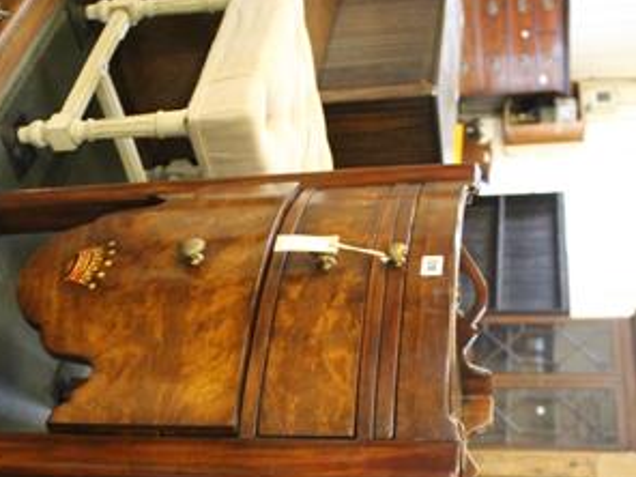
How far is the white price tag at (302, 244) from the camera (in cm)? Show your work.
Opposite edges: (274, 243), (340, 245)
Physical size ~ 8.8 cm
Apparent size = sqrt((340 - 274)**2 + (245 - 243)**2) = 66 px
Focal length ~ 900 px
Distance from the camera = focal length * physical size / apparent size = 900 * 8.8 / 66 = 120.0 cm
